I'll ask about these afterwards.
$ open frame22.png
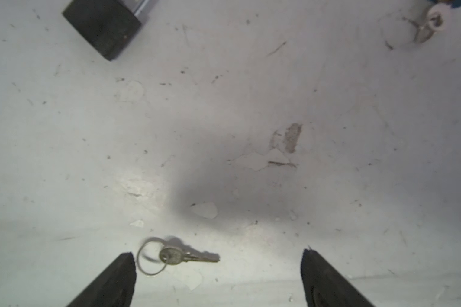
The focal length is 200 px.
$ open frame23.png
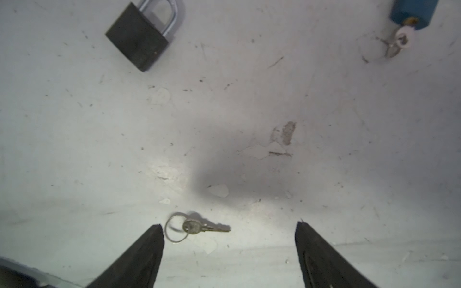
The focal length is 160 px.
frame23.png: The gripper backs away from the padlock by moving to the right.
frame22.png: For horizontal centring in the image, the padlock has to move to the right.
